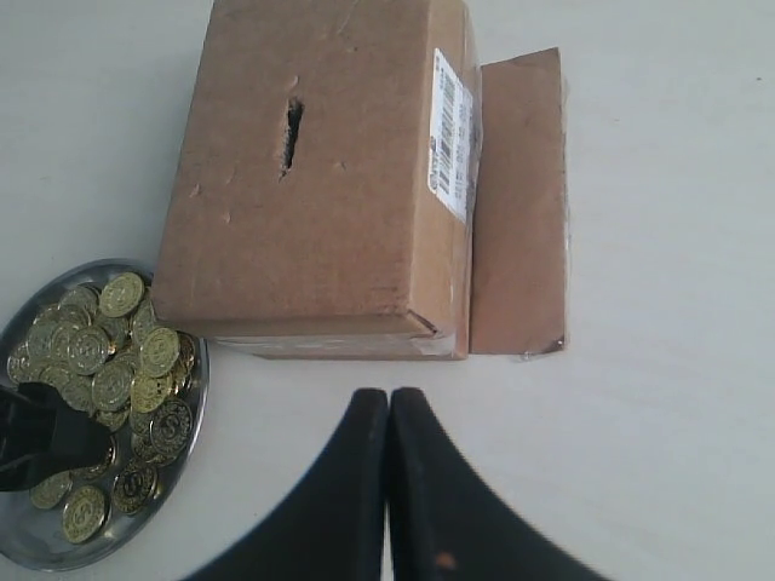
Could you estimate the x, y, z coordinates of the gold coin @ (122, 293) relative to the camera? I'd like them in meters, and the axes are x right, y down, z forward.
-0.182, 0.019, 0.416
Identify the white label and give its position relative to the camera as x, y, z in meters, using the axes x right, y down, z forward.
0.034, -0.082, 0.299
